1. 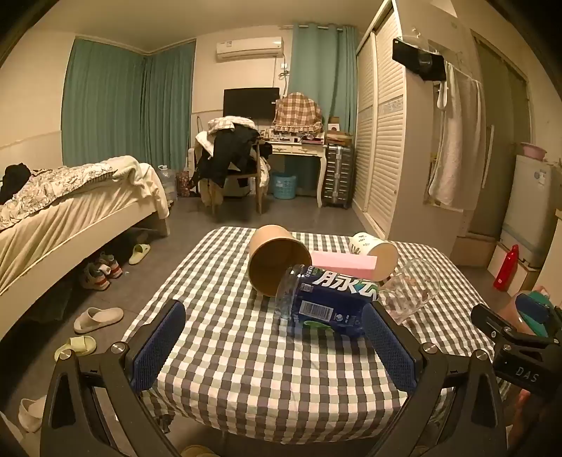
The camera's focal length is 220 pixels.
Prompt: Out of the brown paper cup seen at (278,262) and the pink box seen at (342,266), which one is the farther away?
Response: brown paper cup

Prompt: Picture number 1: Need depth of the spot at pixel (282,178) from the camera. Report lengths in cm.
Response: 250.0

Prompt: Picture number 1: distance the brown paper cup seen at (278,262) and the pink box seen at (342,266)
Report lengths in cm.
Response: 10.0

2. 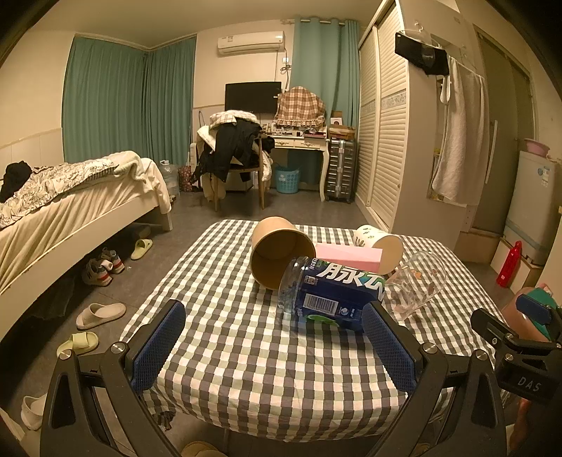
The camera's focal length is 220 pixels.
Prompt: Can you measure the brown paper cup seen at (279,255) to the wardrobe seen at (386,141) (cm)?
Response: 165.1

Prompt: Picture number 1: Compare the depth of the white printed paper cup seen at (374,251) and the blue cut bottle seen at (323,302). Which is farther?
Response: white printed paper cup

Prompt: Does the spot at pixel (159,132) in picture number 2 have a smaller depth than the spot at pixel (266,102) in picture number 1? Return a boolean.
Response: false

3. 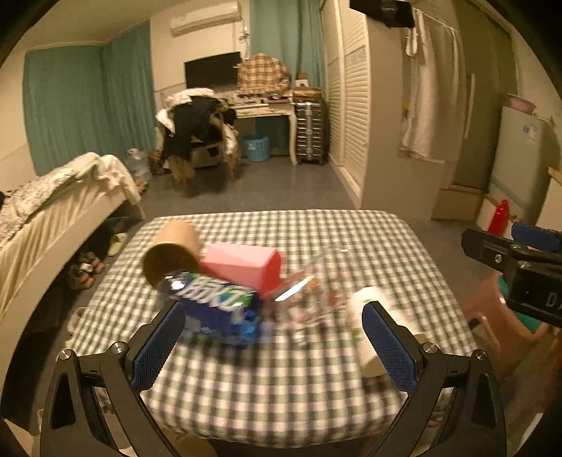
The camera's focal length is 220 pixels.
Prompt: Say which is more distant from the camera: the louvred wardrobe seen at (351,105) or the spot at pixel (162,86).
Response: spot at pixel (162,86)

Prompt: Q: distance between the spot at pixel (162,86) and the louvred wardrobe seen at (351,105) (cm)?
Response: 244.5

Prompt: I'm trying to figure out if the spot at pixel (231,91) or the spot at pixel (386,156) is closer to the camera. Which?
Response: spot at pixel (386,156)

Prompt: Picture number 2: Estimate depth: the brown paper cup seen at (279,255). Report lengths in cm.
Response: 33.1

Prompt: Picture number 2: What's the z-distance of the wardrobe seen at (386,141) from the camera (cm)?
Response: 143.6

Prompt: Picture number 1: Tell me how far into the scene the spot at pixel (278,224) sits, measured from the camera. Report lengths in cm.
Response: 192.1

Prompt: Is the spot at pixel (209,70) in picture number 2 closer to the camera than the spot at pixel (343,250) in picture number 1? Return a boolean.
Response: false

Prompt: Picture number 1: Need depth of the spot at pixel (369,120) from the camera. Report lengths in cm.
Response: 174.7

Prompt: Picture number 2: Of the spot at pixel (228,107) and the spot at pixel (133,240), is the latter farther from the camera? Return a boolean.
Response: false

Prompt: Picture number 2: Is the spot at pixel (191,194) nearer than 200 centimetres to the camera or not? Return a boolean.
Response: false

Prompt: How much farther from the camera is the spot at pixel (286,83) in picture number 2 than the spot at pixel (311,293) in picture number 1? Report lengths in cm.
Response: 196.1

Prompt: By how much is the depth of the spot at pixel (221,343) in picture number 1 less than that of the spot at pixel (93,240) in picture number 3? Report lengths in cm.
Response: 105.4

